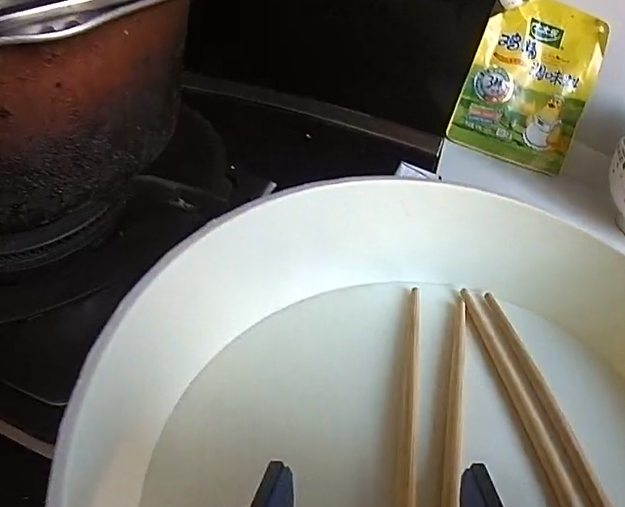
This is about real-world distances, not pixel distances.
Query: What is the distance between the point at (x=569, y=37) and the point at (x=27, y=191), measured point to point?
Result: 0.462 m
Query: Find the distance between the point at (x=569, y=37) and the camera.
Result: 0.405 m
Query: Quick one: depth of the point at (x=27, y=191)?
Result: 0.176 m
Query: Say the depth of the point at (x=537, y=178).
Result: 0.448 m
